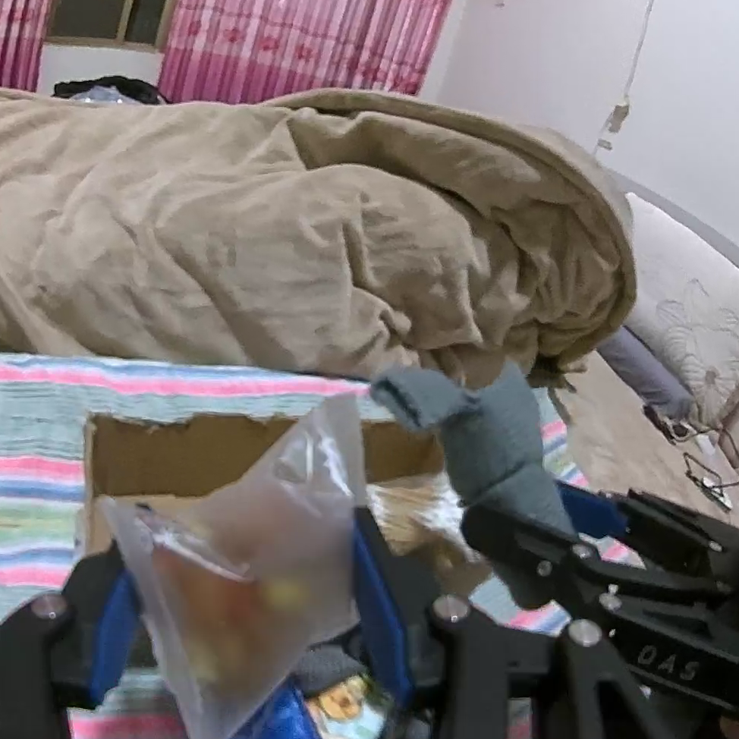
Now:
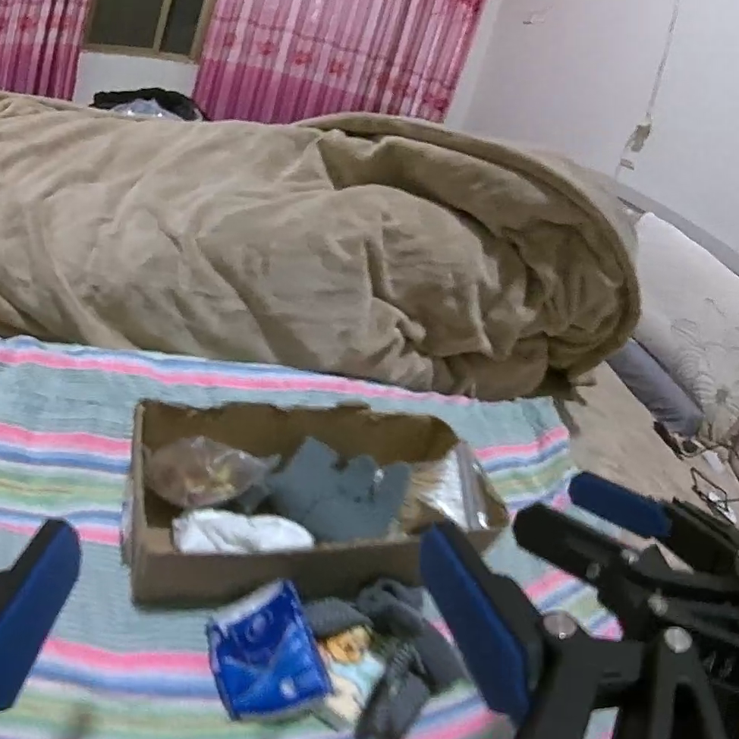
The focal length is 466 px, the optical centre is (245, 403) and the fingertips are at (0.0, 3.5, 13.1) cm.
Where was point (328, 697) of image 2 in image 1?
out of view
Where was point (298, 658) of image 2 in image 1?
[287, 728]
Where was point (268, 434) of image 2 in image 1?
[241, 451]
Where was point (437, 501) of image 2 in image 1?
[436, 522]
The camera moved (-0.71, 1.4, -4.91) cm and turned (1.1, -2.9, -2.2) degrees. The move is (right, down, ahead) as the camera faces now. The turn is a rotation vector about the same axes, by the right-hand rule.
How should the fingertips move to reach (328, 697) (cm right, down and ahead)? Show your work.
Same point in image 1: out of view, so can't triangulate
Depth ≈ 21.6 cm
Right of the camera ≈ 4.6 cm
Down from the camera ≈ 16.2 cm
Offset = (right, down, depth) − fingertips = (4.6, 16.2, 21.6) − (0.0, 3.5, 13.1) = (4.6, 12.7, 8.5) cm
If I closed now, would that point be between the fingertips? no
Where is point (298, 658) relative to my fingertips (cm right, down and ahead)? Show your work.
Same point in image 1: (287, 728)
Lens distortion: too large to triangulate
Depth ≈ 21.3 cm
Right of the camera ≈ 2.7 cm
Down from the camera ≈ 13.2 cm
Offset = (right, down, depth) − fingertips = (2.7, 13.2, 21.3) − (0.0, 3.5, 13.1) = (2.7, 9.7, 8.2) cm
If I closed now, would that point be between the fingertips? no
